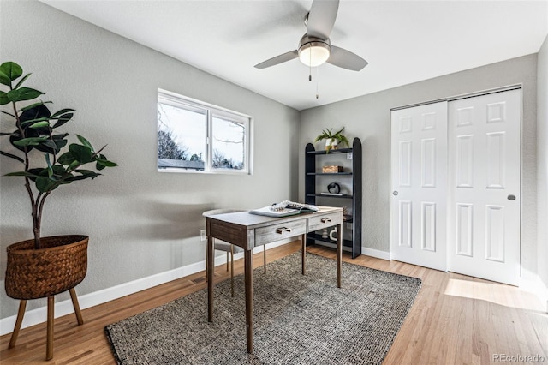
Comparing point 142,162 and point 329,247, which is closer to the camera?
point 142,162

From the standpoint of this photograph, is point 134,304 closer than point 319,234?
Yes

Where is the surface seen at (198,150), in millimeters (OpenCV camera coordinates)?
(-936, -397, 2854)

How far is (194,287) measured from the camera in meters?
2.34

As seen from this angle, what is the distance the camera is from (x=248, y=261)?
1436 millimetres

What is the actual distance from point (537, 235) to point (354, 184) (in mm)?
1863

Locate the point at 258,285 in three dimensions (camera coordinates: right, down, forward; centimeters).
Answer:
(-16, 106, 238)

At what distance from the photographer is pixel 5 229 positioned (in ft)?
5.30

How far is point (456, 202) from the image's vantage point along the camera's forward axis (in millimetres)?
2779

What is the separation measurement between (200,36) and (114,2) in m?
0.65

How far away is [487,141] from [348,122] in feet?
5.54

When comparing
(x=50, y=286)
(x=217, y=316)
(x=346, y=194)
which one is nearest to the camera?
(x=50, y=286)

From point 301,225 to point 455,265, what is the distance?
2.27 m

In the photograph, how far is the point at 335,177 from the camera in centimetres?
387

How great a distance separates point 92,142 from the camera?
6.48ft

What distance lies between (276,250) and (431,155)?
8.14 feet

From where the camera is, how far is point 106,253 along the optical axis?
205 cm

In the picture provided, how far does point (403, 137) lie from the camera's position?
10.3 feet

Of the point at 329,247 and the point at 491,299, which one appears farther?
the point at 329,247

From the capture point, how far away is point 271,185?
373 centimetres

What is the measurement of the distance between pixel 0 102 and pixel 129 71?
1075 mm

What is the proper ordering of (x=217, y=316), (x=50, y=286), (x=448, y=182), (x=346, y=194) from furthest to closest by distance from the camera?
(x=346, y=194) > (x=448, y=182) > (x=217, y=316) > (x=50, y=286)

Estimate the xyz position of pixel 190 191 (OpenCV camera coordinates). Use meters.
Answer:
(-0.96, 0.10, 2.66)
